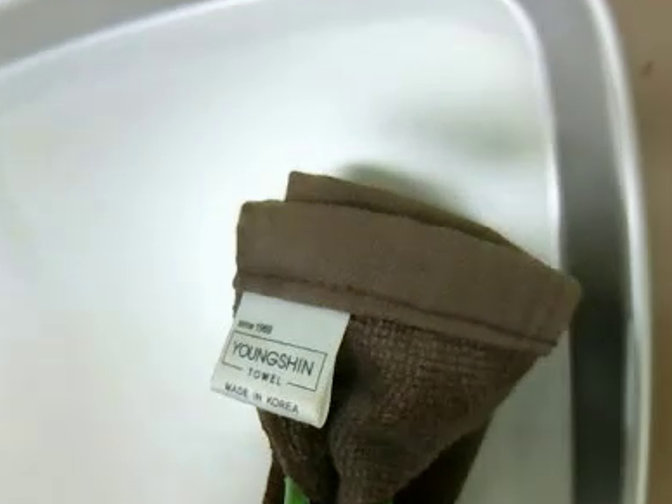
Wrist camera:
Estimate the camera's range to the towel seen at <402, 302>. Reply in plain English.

Around 11.2 cm.

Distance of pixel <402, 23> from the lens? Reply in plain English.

Maybe 16.8 cm.

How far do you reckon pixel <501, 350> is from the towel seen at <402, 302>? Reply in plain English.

2.0 cm

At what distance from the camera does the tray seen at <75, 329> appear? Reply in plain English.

The camera is 19.6 cm from the tray seen at <75, 329>.

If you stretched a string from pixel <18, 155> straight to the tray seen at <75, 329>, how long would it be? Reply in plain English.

Roughly 6.3 cm.

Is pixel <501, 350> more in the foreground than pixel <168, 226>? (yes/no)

yes

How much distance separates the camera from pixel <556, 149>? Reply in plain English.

Somewhere near 16.2 cm.

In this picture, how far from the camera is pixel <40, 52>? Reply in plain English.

Somewhere near 18.6 cm.

